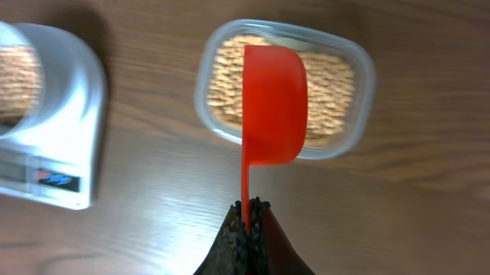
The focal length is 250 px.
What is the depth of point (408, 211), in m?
0.30
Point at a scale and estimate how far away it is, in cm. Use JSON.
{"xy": [50, 152], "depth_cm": 30.9}
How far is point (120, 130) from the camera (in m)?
0.32
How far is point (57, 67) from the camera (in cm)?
27.0
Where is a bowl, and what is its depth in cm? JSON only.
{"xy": [334, 45], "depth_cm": 23.3}
